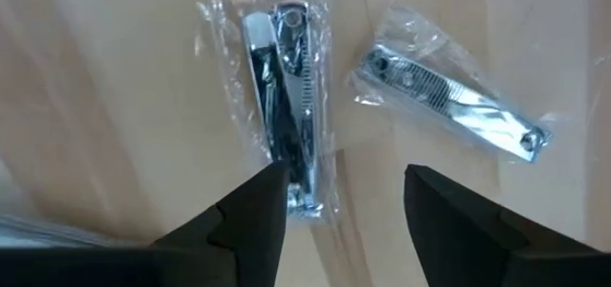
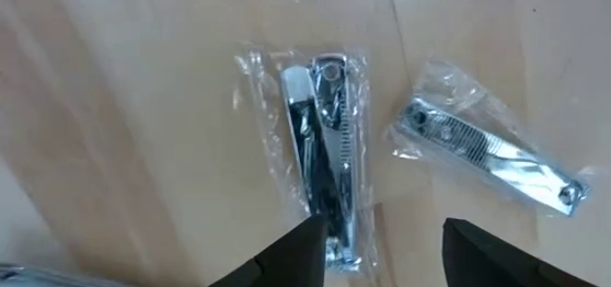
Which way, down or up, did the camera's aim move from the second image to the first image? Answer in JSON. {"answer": "down"}
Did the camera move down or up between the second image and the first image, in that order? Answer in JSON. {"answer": "down"}
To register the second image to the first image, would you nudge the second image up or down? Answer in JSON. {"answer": "up"}
